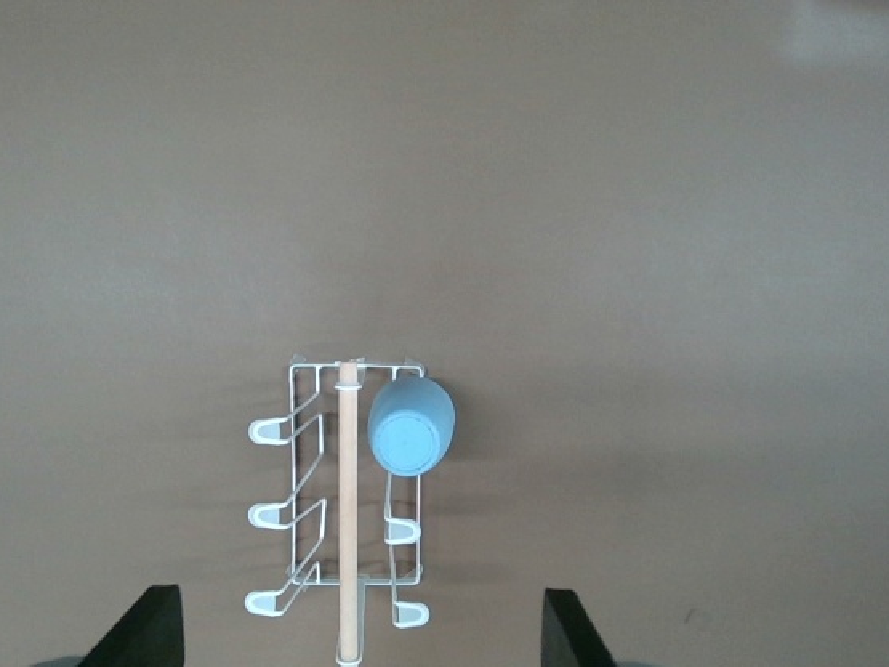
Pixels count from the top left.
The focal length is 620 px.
In the direction the gripper is pointing, how far off is the light-blue cup? I need it in cm. Format: JSON
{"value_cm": 31.3}
In the direction the gripper is pointing, how far off is the rack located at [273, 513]? I need it in cm. Format: JSON
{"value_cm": 32.2}
What move in the plane normal to the approach direction makes the tool tip face the light-blue cup head-on? I need it in cm. Format: JSON Count right and down as positive.
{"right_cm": 1.9, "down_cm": -1.3}
The gripper must shift which way to line up with the rack, left or right? Format: JSON
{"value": "left"}
